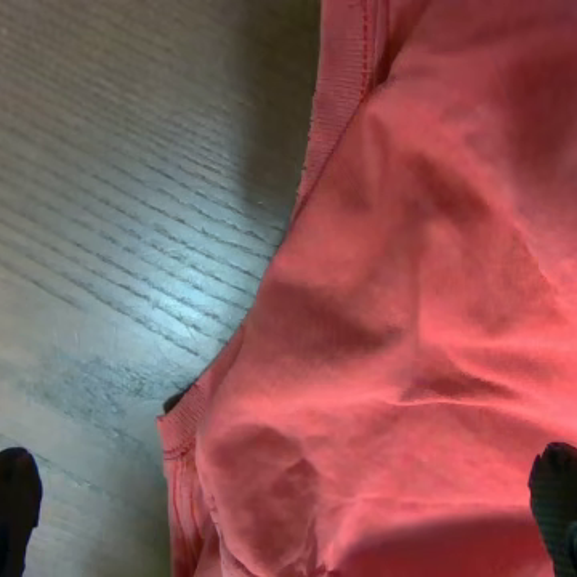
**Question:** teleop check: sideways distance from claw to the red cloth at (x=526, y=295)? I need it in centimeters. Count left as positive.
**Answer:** -8

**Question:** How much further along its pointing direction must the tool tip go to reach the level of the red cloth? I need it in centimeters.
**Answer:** 8

